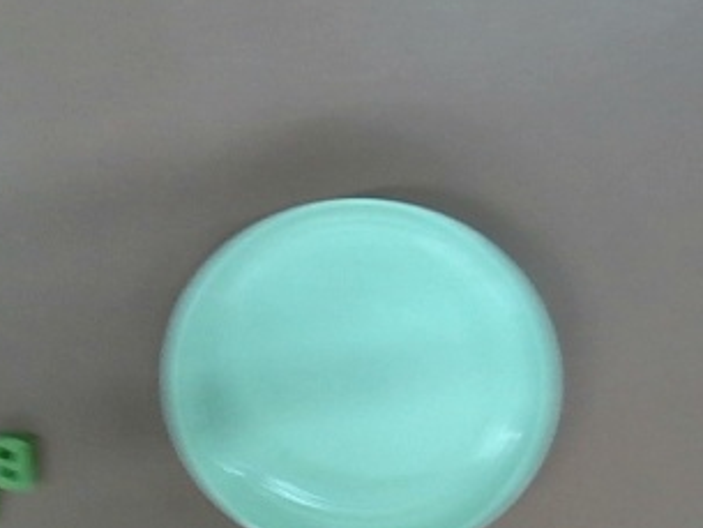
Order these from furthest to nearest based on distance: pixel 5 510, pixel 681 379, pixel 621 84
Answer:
pixel 5 510
pixel 681 379
pixel 621 84

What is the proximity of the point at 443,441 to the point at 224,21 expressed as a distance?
24.3 cm

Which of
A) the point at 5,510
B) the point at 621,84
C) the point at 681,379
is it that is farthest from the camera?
the point at 5,510

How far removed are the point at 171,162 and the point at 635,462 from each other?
0.967 feet

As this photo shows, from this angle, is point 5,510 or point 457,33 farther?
point 5,510

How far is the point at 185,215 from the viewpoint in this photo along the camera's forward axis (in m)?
0.465

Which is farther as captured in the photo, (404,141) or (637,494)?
(637,494)

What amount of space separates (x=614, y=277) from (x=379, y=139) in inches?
5.54

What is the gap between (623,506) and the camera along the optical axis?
485mm

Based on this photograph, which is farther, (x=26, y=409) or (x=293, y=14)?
(x=26, y=409)

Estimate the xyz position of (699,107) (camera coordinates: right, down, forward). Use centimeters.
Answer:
(17.3, -7.8, 43.4)

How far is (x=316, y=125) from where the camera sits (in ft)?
1.477

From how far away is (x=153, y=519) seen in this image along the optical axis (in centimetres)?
50.6

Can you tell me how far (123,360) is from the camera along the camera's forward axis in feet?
1.592

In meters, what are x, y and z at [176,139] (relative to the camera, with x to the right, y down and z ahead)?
(-0.087, -0.062, 0.457)

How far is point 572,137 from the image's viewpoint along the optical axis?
442mm

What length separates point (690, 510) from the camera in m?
0.483

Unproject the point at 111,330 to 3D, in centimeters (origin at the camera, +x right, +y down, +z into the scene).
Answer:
(-12.6, 3.6, 48.2)

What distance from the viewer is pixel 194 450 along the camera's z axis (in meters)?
0.465

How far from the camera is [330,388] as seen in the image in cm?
47.7

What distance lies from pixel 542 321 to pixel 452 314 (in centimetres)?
5.0

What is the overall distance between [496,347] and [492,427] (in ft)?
0.150

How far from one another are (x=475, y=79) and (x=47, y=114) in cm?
21.4
